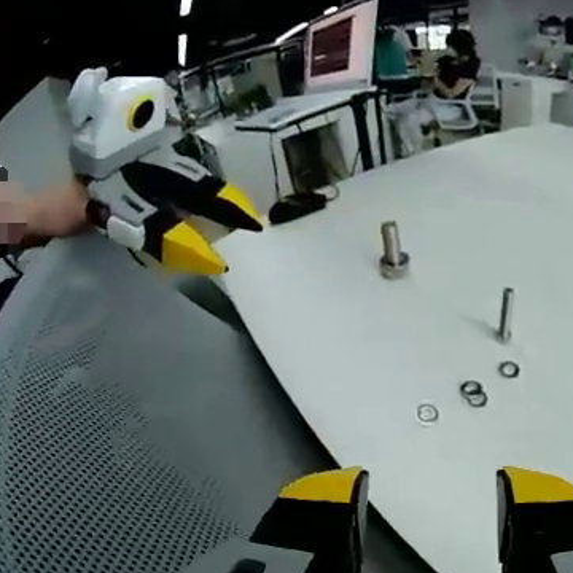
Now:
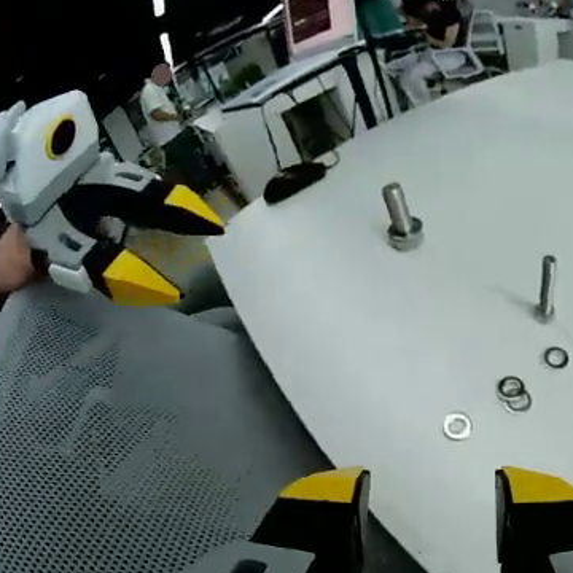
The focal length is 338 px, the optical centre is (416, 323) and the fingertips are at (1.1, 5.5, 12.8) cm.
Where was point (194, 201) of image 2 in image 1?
[242, 200]
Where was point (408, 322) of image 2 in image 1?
[391, 334]
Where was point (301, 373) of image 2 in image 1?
[299, 368]
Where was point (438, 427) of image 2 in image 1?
[411, 415]
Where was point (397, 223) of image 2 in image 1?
[388, 255]
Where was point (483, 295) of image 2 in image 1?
[453, 318]
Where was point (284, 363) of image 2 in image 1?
[283, 364]
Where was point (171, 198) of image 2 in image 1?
[223, 193]
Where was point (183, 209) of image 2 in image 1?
[234, 204]
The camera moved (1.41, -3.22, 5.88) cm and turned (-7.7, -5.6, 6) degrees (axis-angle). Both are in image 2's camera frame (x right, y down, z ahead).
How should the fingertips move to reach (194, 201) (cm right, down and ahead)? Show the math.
Same point in image 1: (242, 200)
Lens distortion: too large to triangulate
Estimated depth ≈ 17.2 cm
Right of the camera ≈ -14.3 cm
Down from the camera ≈ -7.8 cm
From the fingertips = (right, down, depth) - fingertips = (-14.3, -7.8, 17.2) - (1.1, 5.5, 12.8) = (-15.4, -13.3, 4.4) cm
Is that point where the fingertips would close? no
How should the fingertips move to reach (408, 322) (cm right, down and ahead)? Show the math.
Same point in image 1: (391, 334)
Lens distortion: small
Without the rotation = (391, 334) rotated by (7.7, 5.6, -6) degrees = (423, 289)
Parallax in y = 289 - 322 = -33 px
Pixels from centre = 289 - 323 = -34 px
Depth = (focal length * move down - pixels from centre * move ahead) / parallax = (338 * (-3.22) - (-34) * 5.88) / (-33) = (-1088.36 - (-199.92)) / (-33) = -888.44 / (-33) = 26.9 cm
Right of the camera = (x - centre x) * depth / focal length = (408 - 416) * 26.9 / 338 = -0.6 cm
Down from the camera = (y - centre y) * depth / focal length = (322 - 323) * 26.9 / 338 = -0.1 cm
From the fingertips = (right, down, depth) - fingertips = (-0.6, -0.1, 26.9) - (1.1, 5.5, 12.8) = (-1.7, -5.6, 14.1) cm
Is that point where the fingertips would close? no
